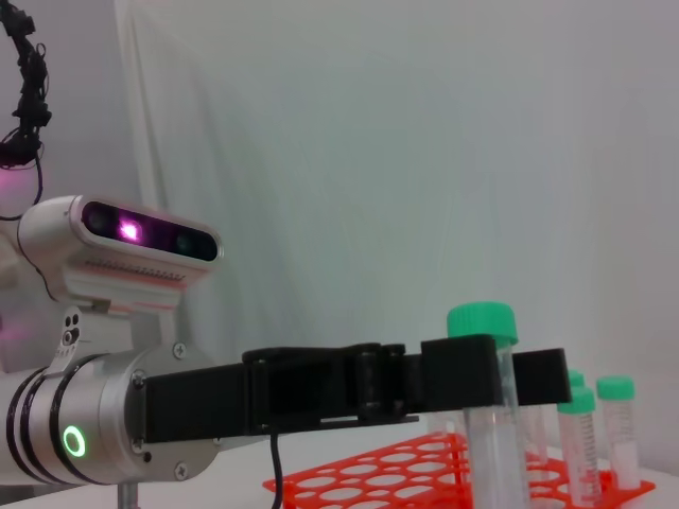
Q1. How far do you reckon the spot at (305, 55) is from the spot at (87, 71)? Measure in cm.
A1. 105.4 cm

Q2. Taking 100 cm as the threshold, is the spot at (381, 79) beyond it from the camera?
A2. No

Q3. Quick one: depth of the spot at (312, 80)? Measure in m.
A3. 0.927 m

